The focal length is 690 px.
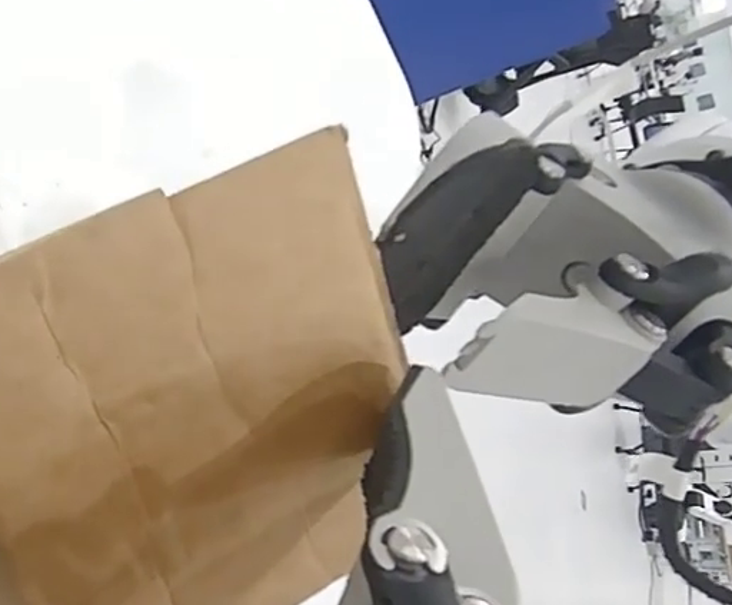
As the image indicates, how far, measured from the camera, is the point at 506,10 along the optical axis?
45.91 inches

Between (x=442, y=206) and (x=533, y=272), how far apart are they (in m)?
0.04

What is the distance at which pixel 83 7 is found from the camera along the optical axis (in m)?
0.26

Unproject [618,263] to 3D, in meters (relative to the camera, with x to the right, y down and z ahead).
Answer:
(0.052, -0.008, 0.172)

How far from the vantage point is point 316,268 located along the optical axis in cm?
12.3

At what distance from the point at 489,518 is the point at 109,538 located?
58 millimetres

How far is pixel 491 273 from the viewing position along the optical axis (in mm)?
210

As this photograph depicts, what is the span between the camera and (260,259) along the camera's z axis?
116 millimetres

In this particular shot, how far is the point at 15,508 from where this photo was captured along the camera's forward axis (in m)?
0.09

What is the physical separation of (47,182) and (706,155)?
0.22 m

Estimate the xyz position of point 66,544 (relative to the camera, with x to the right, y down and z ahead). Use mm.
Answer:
(-46, 39, 100)

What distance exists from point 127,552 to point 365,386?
51mm

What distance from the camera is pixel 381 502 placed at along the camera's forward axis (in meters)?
0.10

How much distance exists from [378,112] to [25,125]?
35.2cm

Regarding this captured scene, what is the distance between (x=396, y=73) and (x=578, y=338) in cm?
47.7

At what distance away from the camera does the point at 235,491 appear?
11.2 cm

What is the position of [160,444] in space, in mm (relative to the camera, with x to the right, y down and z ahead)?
(-31, 22, 105)

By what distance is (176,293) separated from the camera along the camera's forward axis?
0.10 meters
